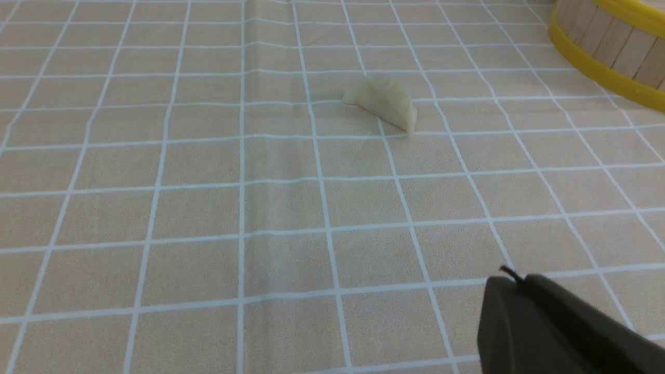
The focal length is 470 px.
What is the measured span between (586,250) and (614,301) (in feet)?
0.10

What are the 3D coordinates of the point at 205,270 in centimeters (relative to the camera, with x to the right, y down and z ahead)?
(-6.5, 3.9, 23.8)

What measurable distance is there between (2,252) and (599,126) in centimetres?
38.4

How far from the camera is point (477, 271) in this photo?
249 millimetres

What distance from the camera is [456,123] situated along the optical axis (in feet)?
1.10

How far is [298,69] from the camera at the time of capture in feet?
1.21

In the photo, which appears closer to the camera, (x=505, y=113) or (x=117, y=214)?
(x=117, y=214)

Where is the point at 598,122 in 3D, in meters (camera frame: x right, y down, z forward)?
(0.194, -0.052, 0.347)

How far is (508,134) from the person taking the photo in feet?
1.08

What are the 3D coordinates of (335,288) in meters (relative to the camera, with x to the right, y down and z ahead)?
(0.000, 0.048, 0.236)

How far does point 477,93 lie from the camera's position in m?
0.36

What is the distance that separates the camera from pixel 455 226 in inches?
10.60

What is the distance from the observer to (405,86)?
0.36 meters

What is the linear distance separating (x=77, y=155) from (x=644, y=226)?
1.125 ft

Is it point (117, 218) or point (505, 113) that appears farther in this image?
point (505, 113)

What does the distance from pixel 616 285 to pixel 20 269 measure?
0.997ft

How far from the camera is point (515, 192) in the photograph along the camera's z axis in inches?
11.48

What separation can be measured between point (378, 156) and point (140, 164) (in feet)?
0.49

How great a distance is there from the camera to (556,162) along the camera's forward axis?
31.4 cm

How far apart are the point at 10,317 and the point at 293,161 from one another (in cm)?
16.6

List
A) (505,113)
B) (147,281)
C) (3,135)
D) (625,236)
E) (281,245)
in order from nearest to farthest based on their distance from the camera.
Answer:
(147,281) → (281,245) → (625,236) → (3,135) → (505,113)

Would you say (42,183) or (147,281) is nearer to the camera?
(147,281)

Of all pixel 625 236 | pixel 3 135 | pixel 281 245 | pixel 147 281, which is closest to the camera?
pixel 147 281
